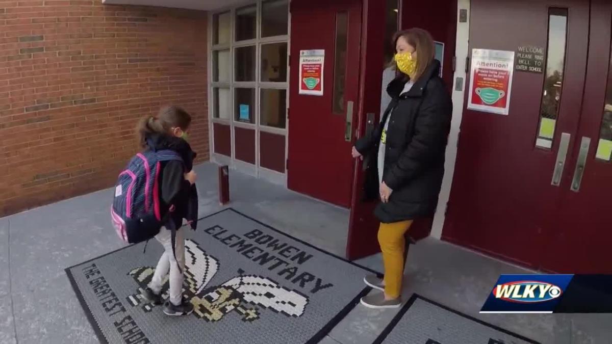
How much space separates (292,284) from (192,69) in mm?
3647

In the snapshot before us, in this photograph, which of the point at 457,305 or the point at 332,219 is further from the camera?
the point at 332,219

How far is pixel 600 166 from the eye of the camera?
2.36m

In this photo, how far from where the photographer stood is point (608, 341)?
82.6 inches

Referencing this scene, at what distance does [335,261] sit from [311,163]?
1.51 m

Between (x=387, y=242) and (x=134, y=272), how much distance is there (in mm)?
1787

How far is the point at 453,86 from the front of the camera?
2967 mm

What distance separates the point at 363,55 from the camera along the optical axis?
252 centimetres

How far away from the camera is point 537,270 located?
8.92 feet

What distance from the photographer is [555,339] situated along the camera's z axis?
2.09 metres

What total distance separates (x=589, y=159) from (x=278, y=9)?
3.38m

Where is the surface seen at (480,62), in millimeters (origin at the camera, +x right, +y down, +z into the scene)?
(1290, -812, 2799)

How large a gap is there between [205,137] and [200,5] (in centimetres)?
177

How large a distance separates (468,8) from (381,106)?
1000mm

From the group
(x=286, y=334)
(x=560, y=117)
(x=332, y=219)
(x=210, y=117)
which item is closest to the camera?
(x=286, y=334)

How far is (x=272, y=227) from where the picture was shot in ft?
11.3

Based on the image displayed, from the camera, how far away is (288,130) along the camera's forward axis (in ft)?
14.3

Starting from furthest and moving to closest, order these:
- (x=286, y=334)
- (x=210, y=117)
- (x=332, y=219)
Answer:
(x=210, y=117) → (x=332, y=219) → (x=286, y=334)

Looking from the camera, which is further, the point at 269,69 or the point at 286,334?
the point at 269,69

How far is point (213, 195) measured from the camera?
423 centimetres

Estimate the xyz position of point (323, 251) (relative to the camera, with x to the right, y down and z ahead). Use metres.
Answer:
(0.14, 0.63, 3.01)

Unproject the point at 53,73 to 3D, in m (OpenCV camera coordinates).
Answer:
(-2.59, -1.01, 3.88)
